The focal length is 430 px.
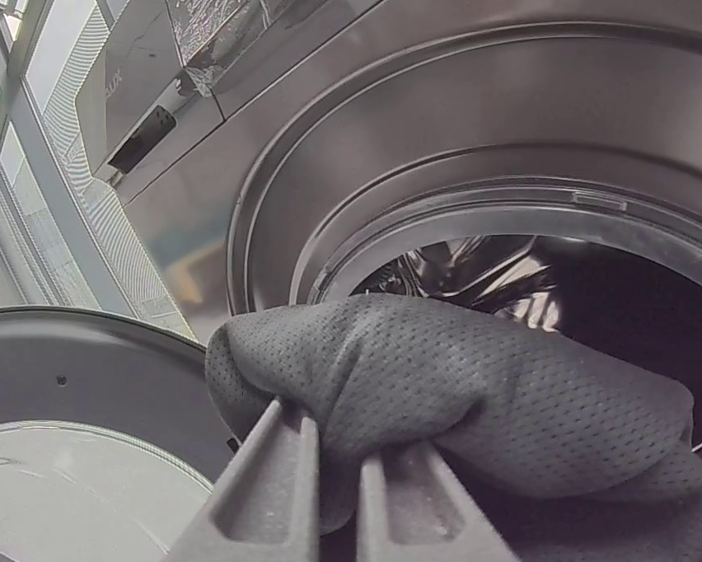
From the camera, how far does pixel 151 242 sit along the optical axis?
0.370 metres

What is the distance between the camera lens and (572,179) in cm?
16.3

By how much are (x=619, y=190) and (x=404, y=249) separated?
105 millimetres

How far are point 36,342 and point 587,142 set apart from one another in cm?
35.8

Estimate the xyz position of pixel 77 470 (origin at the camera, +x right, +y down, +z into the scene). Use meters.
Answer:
(-0.192, 0.150, 0.280)

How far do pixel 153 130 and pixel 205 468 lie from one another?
262 millimetres

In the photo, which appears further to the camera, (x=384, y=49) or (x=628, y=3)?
(x=384, y=49)

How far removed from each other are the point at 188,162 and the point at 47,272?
3492 millimetres

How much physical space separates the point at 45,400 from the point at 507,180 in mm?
338

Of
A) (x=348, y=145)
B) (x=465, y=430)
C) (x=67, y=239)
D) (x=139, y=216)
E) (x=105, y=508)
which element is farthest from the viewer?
(x=67, y=239)

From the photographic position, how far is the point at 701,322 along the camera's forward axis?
0.349 metres

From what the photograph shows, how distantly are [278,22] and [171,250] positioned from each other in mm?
238

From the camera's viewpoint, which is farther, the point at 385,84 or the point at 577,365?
the point at 385,84

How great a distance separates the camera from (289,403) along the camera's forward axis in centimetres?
9.1

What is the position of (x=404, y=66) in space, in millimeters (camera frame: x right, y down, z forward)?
(24, -89, 164)

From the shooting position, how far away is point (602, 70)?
0.129m

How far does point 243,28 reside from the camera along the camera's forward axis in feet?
0.602

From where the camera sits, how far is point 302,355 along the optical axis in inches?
3.38

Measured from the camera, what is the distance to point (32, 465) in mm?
267

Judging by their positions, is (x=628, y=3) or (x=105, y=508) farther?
(x=105, y=508)

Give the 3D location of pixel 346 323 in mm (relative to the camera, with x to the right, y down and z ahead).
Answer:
(-1, 8, 85)

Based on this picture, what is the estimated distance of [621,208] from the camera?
15.4 cm

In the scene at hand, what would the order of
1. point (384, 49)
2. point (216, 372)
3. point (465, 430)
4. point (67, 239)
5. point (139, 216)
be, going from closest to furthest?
point (465, 430), point (216, 372), point (384, 49), point (139, 216), point (67, 239)
